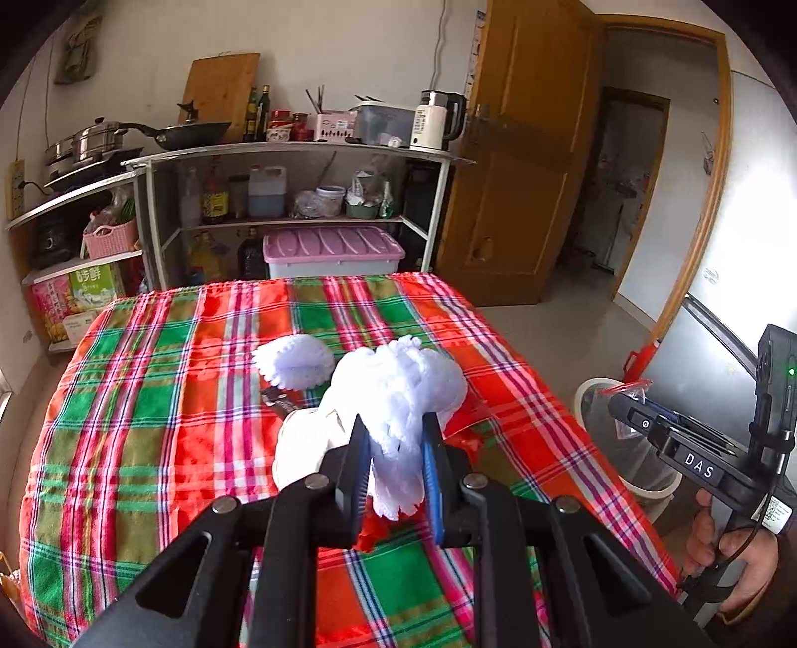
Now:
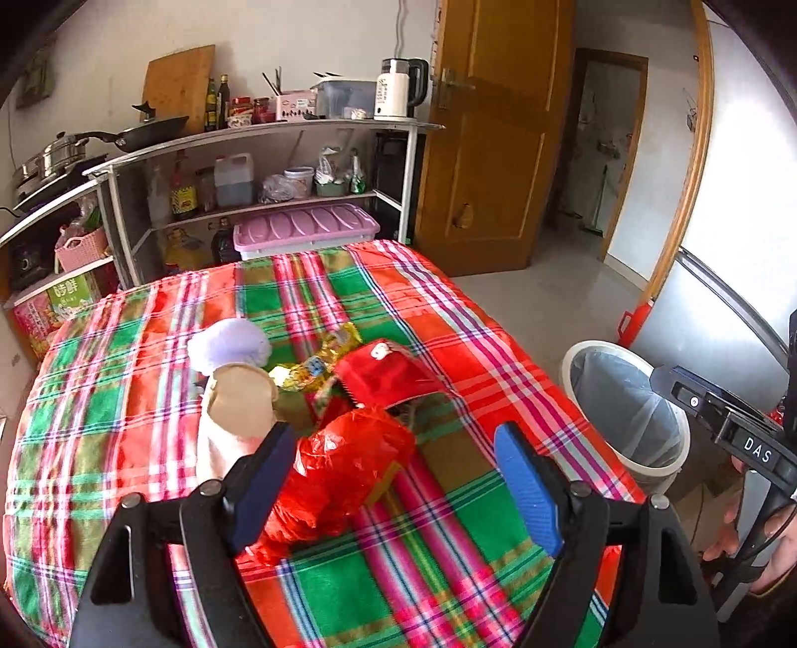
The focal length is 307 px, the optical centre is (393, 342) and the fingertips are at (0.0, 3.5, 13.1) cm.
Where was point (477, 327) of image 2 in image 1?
[508, 361]
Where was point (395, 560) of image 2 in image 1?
[447, 549]
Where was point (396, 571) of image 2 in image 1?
[448, 559]
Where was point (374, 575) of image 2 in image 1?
[431, 562]
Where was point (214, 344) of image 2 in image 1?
[283, 356]
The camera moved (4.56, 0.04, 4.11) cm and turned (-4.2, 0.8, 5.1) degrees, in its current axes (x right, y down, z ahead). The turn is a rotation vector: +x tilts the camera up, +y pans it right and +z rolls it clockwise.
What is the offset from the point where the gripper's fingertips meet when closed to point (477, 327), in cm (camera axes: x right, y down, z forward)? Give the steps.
In image 1: (508, 361)
Lens distortion: too large to triangulate
Depth ≈ 32.3 cm
Right of the camera ≈ 9.1 cm
Down from the camera ≈ -1.7 cm
From the fingertips = (right, down, depth) − fingertips = (9.1, -1.7, 32.3) − (0.0, 3.5, 13.1) = (9.1, -5.2, 19.2) cm
Between the fingers? no
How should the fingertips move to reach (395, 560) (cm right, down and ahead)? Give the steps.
In image 1: (447, 549)
Lens distortion: too large to triangulate
Depth ≈ 14.7 cm
Right of the camera ≈ 0.1 cm
Down from the camera ≈ 12.7 cm
From the fingertips = (right, down, depth) − fingertips = (0.1, 12.7, 14.7) − (0.0, 3.5, 13.1) = (0.1, 9.2, 1.6) cm
Between the fingers? no
